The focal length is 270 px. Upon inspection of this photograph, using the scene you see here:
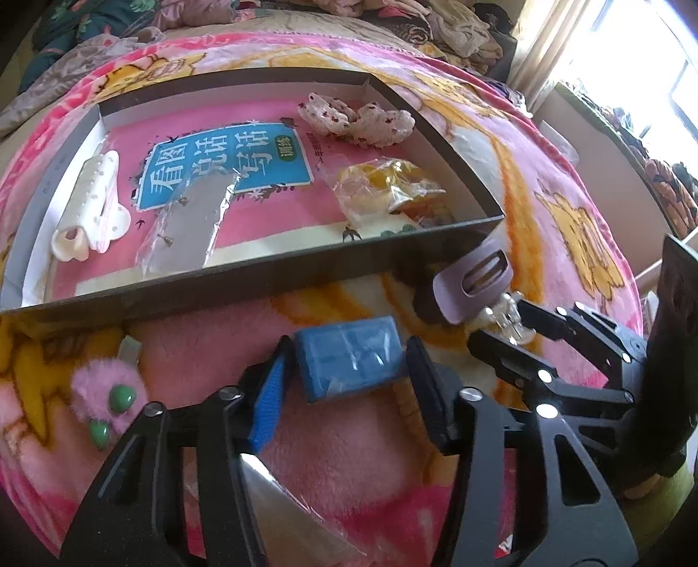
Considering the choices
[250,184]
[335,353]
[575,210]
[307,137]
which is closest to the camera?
[335,353]

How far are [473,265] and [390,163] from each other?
88mm

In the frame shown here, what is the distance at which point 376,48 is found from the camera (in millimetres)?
496

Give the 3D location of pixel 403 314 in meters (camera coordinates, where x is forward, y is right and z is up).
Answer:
(0.145, 0.030, -0.020)

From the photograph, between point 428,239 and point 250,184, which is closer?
point 428,239

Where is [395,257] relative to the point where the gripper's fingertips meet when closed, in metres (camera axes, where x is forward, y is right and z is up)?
(0.005, 0.024, 0.045)

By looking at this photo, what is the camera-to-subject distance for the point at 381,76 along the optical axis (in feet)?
1.153

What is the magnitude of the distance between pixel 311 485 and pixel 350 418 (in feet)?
0.127

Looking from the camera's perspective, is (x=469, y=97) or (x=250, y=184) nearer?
(x=250, y=184)

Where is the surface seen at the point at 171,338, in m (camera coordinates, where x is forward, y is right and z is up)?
(0.106, -0.084, -0.029)

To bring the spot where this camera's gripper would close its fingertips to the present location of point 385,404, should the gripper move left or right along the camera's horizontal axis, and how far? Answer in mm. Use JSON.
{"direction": "right", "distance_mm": 19}

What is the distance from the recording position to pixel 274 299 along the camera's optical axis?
12.8 centimetres

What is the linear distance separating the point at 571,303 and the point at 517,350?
0.485ft

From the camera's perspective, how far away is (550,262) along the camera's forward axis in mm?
203

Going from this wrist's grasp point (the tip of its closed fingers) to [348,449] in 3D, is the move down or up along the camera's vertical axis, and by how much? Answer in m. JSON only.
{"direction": "down", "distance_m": 0.045}

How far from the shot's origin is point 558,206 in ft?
0.923

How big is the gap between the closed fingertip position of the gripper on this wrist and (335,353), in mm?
32

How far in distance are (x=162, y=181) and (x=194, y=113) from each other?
0.342 feet

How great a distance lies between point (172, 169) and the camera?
0.148 meters

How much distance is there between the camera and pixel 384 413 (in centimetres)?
11.9

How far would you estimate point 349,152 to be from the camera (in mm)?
194

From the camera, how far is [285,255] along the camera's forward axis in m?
0.096

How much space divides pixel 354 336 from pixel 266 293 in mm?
47

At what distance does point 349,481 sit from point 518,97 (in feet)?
5.641

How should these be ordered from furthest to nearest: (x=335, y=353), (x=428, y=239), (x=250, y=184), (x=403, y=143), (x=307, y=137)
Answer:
(x=403, y=143) > (x=307, y=137) > (x=250, y=184) > (x=428, y=239) > (x=335, y=353)

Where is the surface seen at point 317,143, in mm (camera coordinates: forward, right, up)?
(191, -24, 105)

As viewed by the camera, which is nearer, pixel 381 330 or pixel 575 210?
pixel 381 330
